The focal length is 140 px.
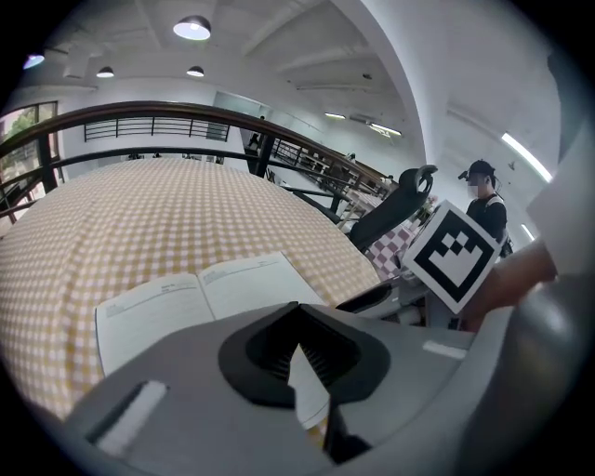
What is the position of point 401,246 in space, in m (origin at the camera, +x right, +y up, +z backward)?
(0.880, -0.093, -1.021)

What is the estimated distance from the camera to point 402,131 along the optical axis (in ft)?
12.690

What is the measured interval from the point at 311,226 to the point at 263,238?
0.166m

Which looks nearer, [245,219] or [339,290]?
[339,290]

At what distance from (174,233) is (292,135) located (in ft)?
3.048

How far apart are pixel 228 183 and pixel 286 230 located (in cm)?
26.6

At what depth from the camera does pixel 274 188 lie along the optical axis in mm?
520

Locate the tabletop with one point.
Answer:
[139, 201]

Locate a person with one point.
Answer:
[484,201]

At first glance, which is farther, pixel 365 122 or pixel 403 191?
pixel 365 122

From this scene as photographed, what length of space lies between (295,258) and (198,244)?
0.181 metres

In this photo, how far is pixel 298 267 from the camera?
0.874ft

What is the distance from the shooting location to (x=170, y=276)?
0.497ft

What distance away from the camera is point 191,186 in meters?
0.327

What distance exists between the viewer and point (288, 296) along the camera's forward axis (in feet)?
0.692

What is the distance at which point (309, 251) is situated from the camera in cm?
31.4

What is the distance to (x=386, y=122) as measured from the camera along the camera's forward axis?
4.023m

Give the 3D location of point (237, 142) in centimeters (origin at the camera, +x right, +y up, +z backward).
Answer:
(-219.5, 344.6, -436.5)

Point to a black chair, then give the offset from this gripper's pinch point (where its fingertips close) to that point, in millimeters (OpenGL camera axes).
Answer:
(395, 201), offset (508, 235, -523)

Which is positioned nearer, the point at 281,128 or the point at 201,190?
the point at 201,190
